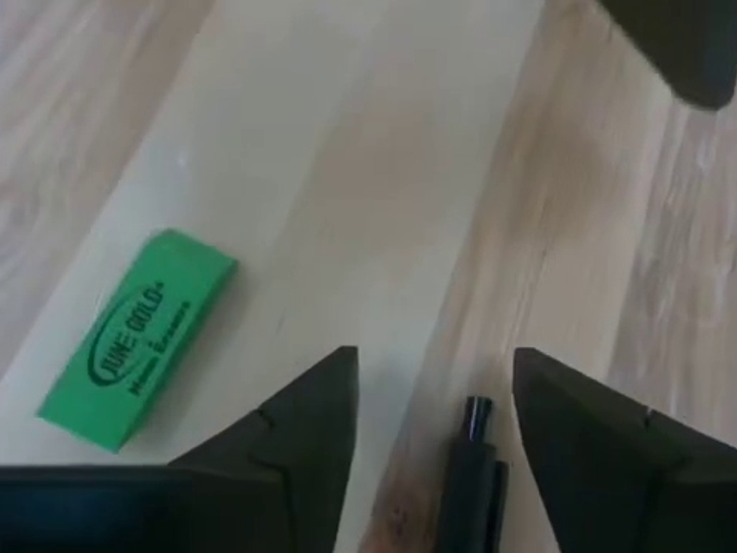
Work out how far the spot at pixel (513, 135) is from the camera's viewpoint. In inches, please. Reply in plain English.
Around 5.4 inches.
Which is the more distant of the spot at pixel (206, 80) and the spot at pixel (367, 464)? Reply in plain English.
The farther one is the spot at pixel (206, 80).
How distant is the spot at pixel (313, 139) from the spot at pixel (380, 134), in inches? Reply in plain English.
Straight line: 0.7 inches.
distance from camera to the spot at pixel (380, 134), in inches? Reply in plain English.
It's roughly 5.3 inches from the lens.
